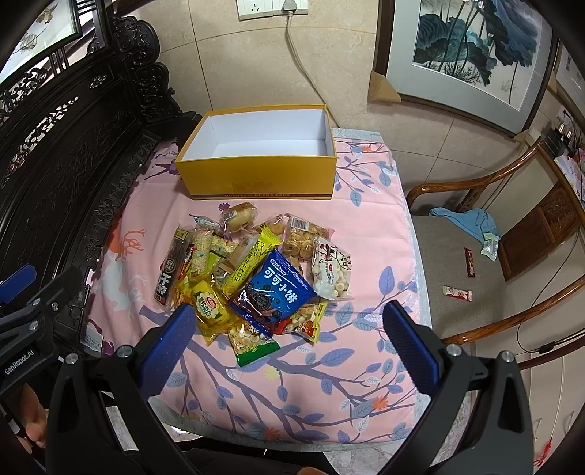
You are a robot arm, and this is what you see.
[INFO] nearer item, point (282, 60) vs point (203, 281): point (203, 281)
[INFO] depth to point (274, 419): 267 millimetres
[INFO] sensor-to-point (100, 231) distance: 380 millimetres
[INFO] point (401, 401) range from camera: 265 millimetres
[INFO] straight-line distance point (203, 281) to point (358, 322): 264 millimetres
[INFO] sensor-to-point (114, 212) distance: 419 millimetres
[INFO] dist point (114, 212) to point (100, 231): 62 millimetres
